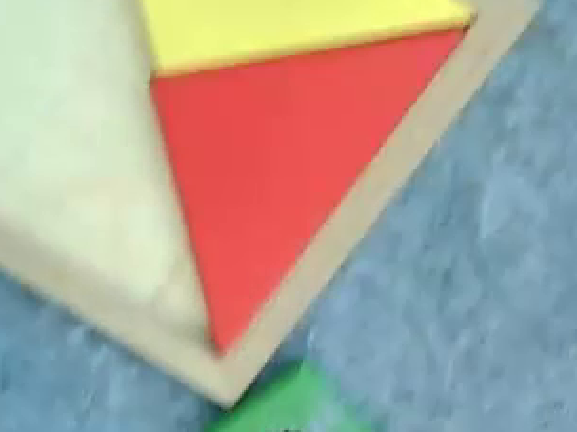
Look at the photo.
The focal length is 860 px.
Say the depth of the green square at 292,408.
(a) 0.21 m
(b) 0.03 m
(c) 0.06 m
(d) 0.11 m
(a) 0.21 m
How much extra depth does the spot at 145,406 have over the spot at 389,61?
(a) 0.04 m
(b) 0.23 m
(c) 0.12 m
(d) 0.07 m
(a) 0.04 m
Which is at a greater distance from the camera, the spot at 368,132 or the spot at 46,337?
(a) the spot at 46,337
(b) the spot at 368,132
(a) the spot at 46,337
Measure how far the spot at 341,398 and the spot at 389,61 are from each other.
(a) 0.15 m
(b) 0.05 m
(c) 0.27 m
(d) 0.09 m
(d) 0.09 m
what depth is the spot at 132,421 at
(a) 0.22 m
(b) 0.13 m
(a) 0.22 m
